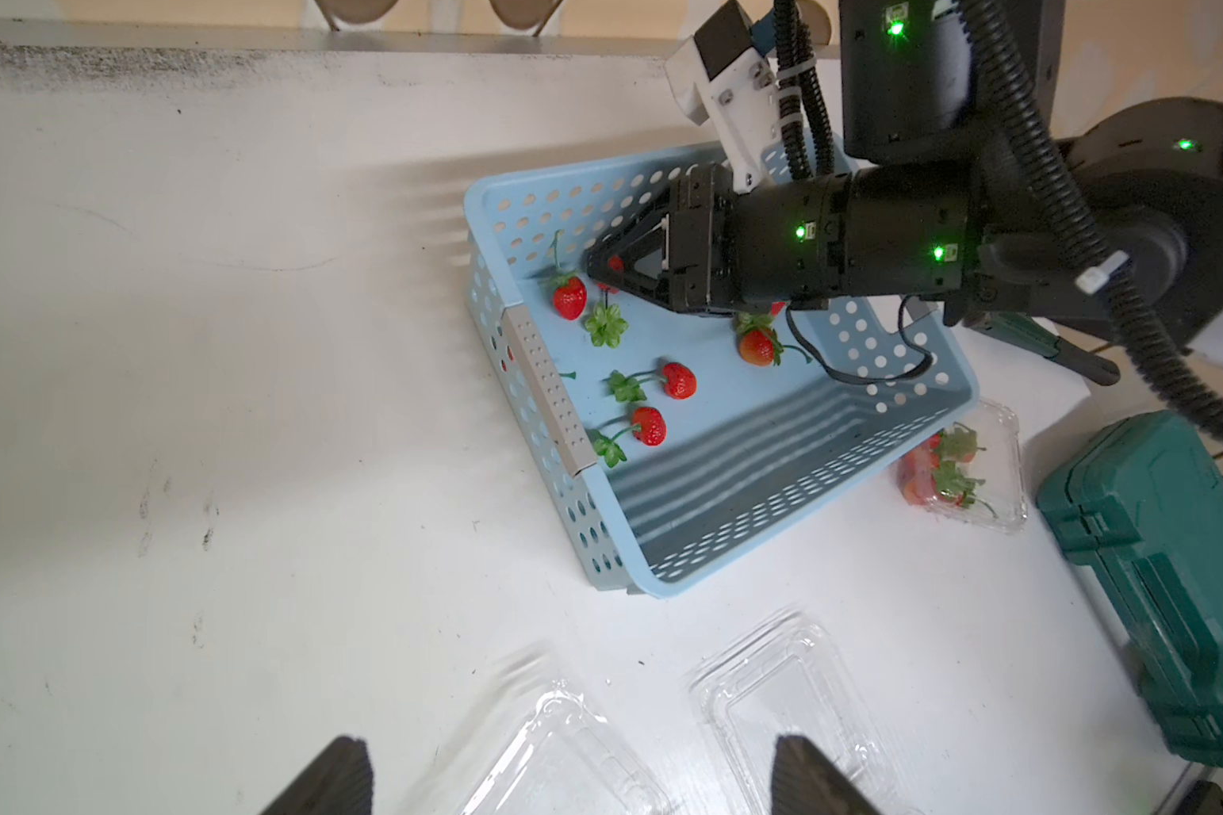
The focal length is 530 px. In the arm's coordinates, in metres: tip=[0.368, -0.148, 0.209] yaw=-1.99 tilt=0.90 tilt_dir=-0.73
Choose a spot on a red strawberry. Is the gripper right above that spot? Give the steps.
Red strawberry: at (569, 300)
Where the gripper would land: (434, 709)
Gap right in the image ~ 0.063 m
Gap up in the image ~ 0.228 m
Image right, in the arm's axes = (cos(yaw), sin(yaw)) = (cos(-1.99), sin(-1.99)) = (-0.407, -0.913)
Image up, in the arm's axes = (-sin(yaw), cos(yaw)) = (0.913, -0.407)
Move = gap right * image right + gap up * image up = 0.063 * (-0.407, -0.913) + 0.228 * (0.913, -0.407) = (0.183, -0.150) m
Target = tip + move = (0.368, -0.148) + (0.183, -0.150) = (0.551, -0.298) m
Distance to move = sqrt(0.183**2 + (-0.150)**2) = 0.237 m
Lined up (within 0.02 m)? 0.237 >= 0.02, so no
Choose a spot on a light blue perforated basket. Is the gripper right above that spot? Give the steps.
Light blue perforated basket: at (750, 425)
Where the gripper would land: (434, 709)
Gap right in the image ~ 0.206 m
Gap up in the image ~ 0.173 m
Image right, in the arm's axes = (cos(yaw), sin(yaw)) = (cos(-1.99), sin(-1.99)) = (-0.407, -0.913)
Image up, in the arm's axes = (-sin(yaw), cos(yaw)) = (0.913, -0.407)
Move = gap right * image right + gap up * image up = 0.206 * (-0.407, -0.913) + 0.173 * (0.913, -0.407) = (0.074, -0.258) m
Target = tip + move = (0.368, -0.148) + (0.074, -0.258) = (0.442, -0.406) m
Distance to move = sqrt(0.074**2 + (-0.258)**2) = 0.268 m
Lined up (within 0.02 m)? 0.268 >= 0.02, so no
